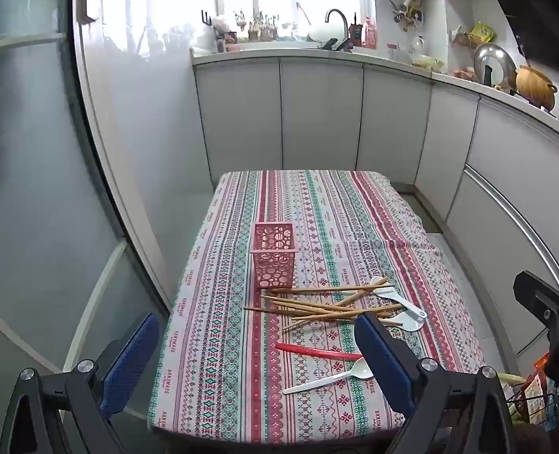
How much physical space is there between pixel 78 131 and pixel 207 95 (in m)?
0.943

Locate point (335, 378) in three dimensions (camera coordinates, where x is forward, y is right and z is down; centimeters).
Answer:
(29.6, 8.6, 21.7)

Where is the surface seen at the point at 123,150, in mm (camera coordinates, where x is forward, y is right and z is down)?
(338, -261, -137)

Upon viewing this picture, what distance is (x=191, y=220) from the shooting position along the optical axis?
101.2 cm

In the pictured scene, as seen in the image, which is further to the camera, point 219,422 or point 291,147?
point 291,147

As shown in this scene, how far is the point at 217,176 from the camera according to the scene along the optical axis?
130.7 centimetres

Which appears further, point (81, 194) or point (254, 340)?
point (254, 340)

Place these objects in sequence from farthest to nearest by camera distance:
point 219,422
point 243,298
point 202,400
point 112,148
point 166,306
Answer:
point 166,306 > point 243,298 > point 112,148 > point 202,400 > point 219,422

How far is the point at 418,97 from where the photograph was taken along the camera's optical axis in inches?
39.38

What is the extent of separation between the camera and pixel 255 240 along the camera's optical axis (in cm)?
41.6

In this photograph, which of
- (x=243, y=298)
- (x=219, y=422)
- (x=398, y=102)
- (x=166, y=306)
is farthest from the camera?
(x=398, y=102)

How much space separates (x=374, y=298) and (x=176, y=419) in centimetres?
39.9

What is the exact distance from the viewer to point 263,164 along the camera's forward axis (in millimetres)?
1267

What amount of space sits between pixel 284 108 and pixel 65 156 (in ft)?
3.400

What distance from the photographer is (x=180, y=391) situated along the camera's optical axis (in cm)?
27.7

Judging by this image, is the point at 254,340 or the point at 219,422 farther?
the point at 254,340

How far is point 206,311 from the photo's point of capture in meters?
0.399

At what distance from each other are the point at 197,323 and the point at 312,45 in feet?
5.613

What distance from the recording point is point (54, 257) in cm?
20.1

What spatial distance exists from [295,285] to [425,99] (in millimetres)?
1238

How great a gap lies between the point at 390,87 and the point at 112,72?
1.172 m

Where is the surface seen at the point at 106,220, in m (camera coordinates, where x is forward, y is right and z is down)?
(0.320, -0.278, -0.016)

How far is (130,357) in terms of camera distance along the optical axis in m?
0.072
